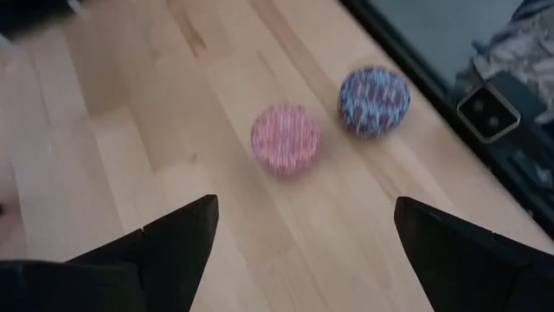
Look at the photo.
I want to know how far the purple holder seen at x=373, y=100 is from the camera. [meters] approx. 0.248 meters
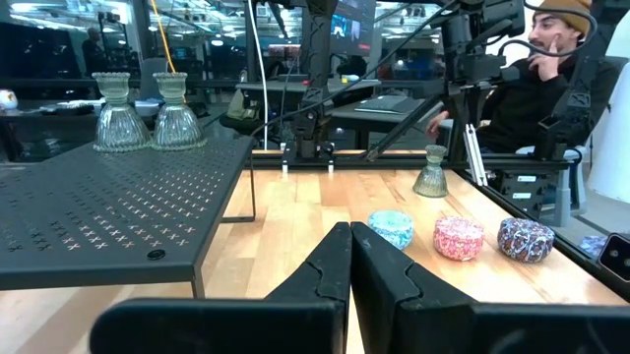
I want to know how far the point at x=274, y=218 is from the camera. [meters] approx. 0.526 meters
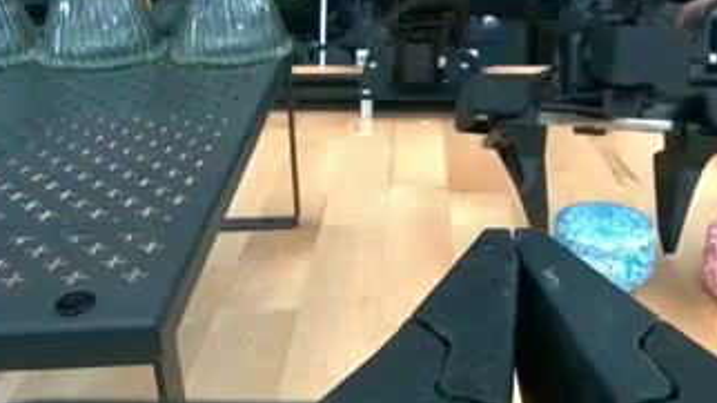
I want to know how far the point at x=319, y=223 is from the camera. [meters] approx. 0.532 meters
